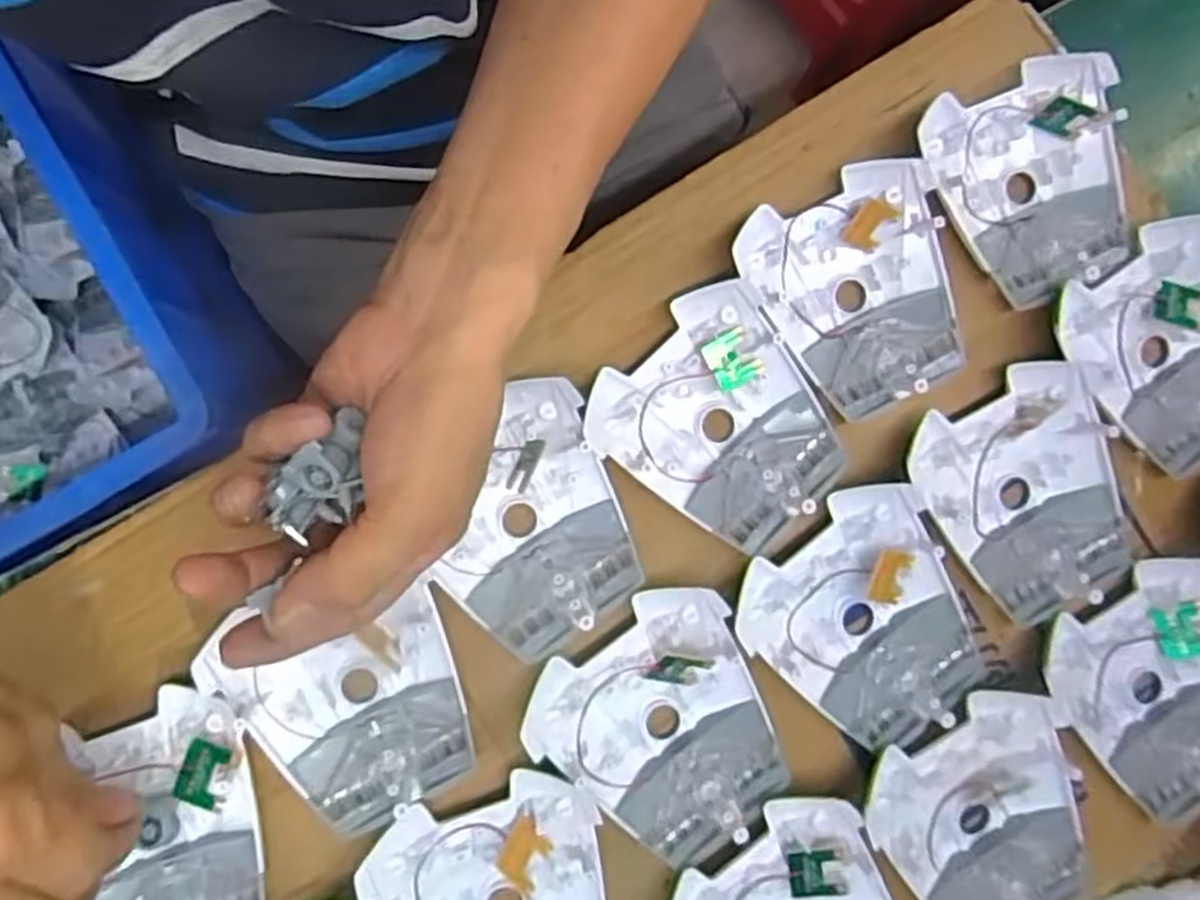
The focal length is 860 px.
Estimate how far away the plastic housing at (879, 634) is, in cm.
39.1
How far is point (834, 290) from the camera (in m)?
0.394
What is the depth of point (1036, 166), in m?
0.402
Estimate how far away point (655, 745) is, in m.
0.370
